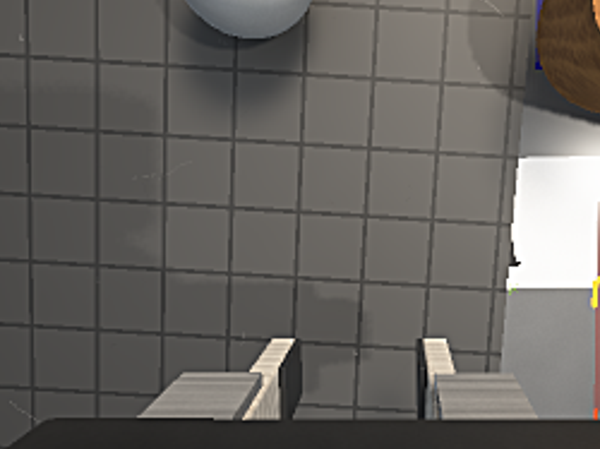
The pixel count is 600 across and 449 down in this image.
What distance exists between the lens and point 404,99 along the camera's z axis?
0.165 m

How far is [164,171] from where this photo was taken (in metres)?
0.186

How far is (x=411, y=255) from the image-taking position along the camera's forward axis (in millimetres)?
170

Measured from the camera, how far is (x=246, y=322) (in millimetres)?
186

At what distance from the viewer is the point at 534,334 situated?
16.3 centimetres

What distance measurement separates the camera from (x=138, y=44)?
18.3 cm

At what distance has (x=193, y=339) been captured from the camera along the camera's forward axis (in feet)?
0.625

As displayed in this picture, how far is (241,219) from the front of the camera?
182 mm
